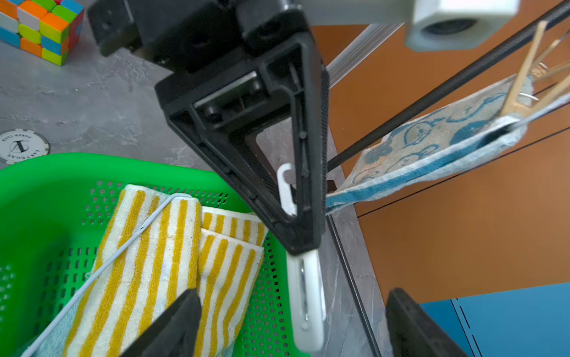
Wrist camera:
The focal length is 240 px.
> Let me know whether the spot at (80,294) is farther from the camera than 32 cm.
No
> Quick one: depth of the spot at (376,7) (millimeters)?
That's 96 mm.
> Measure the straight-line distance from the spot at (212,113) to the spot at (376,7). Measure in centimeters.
I get 8.0 cm.
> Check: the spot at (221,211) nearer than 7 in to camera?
No
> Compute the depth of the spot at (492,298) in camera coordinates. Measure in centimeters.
That's 42.8 cm.
